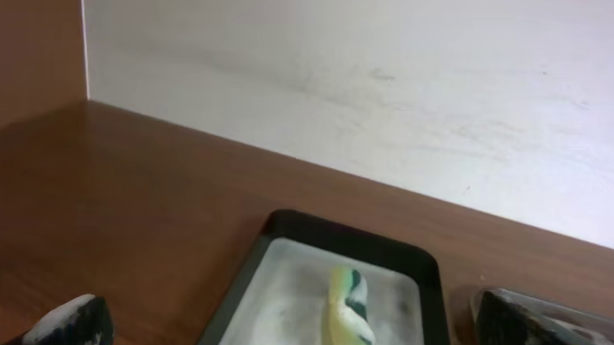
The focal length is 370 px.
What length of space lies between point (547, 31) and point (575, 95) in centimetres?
9.8

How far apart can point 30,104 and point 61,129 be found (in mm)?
77

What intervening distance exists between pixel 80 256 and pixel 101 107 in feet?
1.351

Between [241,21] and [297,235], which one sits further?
[241,21]

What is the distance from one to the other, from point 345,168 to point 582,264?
1.210 feet

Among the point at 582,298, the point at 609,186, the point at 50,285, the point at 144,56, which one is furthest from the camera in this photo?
the point at 144,56

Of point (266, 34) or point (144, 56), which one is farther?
point (144, 56)

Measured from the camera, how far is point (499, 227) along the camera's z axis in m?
0.574

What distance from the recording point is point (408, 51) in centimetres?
54.0

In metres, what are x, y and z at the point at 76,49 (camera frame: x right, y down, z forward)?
(-0.414, -0.220, 0.654)

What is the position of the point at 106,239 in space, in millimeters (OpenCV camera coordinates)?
(-210, 70, 380)

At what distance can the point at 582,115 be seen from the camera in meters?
0.525

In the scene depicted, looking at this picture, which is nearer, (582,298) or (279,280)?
(279,280)

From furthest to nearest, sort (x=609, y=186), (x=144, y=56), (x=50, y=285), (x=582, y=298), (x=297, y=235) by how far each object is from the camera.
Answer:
(x=144, y=56) → (x=609, y=186) → (x=582, y=298) → (x=297, y=235) → (x=50, y=285)

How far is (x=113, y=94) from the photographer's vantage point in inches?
27.08

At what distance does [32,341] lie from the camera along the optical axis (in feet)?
0.216

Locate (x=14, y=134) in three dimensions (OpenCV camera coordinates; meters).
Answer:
(-0.431, -0.056, 0.531)

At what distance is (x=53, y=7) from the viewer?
23.30 inches

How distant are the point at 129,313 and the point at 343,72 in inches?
17.01

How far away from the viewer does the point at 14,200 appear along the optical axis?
15.91 inches

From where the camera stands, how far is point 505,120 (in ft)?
1.798

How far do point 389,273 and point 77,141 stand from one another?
1.599ft

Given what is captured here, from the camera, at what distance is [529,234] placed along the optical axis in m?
0.576
